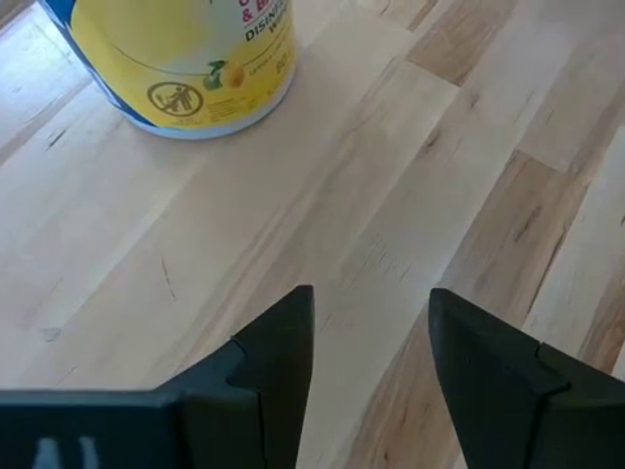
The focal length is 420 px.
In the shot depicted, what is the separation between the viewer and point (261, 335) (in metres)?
0.076

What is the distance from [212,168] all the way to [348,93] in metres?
0.088

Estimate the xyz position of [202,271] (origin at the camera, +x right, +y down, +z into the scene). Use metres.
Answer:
(-0.053, 0.018, 0.207)

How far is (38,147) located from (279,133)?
0.423 ft

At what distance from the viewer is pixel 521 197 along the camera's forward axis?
0.707 feet

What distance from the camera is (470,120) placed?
233 millimetres

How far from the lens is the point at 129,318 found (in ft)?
0.658

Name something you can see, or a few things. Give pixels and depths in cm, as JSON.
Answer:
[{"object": "yellow label", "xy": [182, 65], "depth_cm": 17.8}]

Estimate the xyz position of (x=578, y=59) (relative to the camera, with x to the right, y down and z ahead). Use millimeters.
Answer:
(163, -107, 247)

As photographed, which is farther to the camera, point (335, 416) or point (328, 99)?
point (328, 99)

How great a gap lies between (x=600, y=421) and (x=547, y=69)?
0.256m

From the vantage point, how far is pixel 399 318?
19.6cm

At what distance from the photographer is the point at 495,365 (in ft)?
0.229

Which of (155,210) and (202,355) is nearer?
(202,355)

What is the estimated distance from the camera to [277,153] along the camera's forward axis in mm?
229

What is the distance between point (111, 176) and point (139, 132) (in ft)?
0.096

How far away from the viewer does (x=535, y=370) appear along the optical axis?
6.3cm
